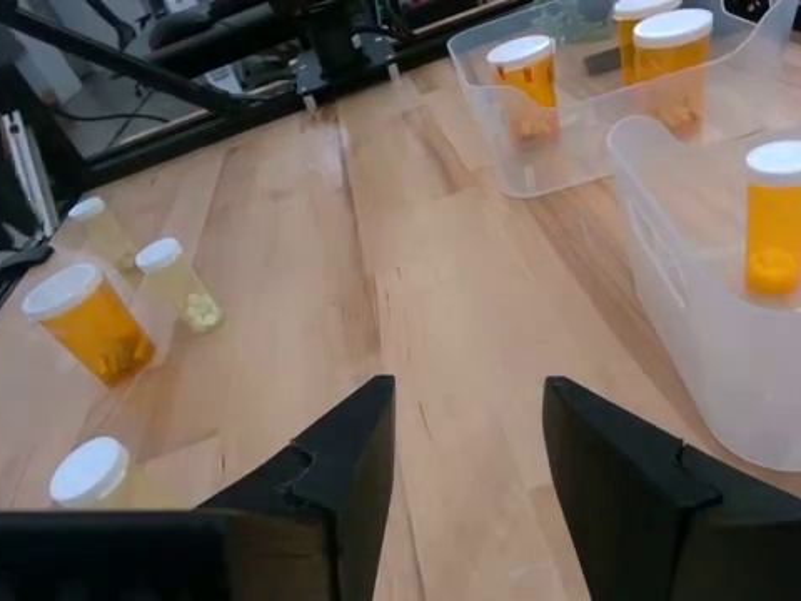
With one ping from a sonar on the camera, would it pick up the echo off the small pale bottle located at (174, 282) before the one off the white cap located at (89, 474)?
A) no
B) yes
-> A
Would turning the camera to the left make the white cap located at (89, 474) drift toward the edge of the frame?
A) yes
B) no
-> B
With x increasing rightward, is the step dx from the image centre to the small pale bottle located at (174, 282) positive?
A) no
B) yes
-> A
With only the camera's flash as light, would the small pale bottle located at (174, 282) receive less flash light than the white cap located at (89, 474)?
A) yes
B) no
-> A
